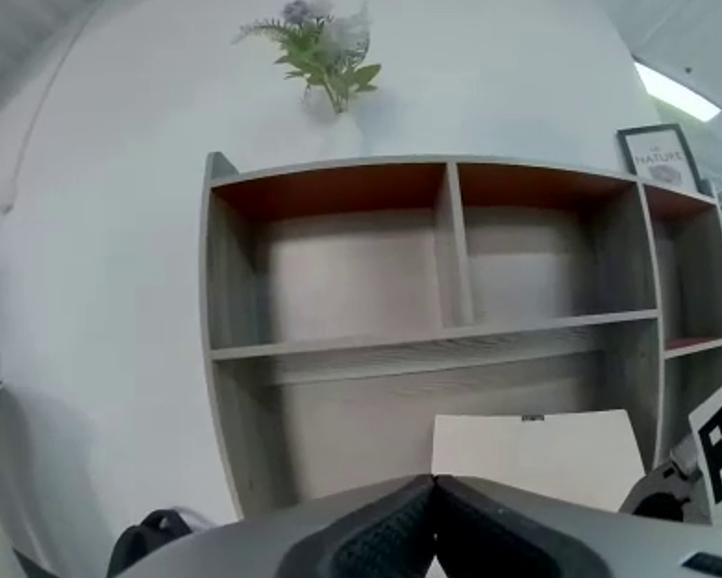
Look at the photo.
Can you estimate how far the spot at pixel (511,328) is from the spot at pixel (356,188)?
(a) 14 cm
(b) 29 cm
(c) 58 cm
(d) 116 cm
b
Camera-to-spot at pixel (247,332) range?
(a) 9 cm
(b) 43 cm
(c) 95 cm
(d) 20 cm
b
In this picture, how far from the camera is the spot at pixel (648,286)?
(a) 43 cm
(b) 20 cm
(c) 29 cm
c
Please determine whether the spot at pixel (389,225) is closer to the camera than the spot at pixel (356,188).
(a) Yes
(b) No
b
How far from the spot at pixel (443,289) is the spot at pixel (247,332)?
(a) 31 cm
(b) 51 cm
a
Camera distance of the spot at pixel (397,369)?
(a) 43 cm
(b) 75 cm
a
The spot at pixel (511,328) vs the spot at pixel (443,289), which is nearer the lens?
(a) the spot at pixel (511,328)
(b) the spot at pixel (443,289)
a
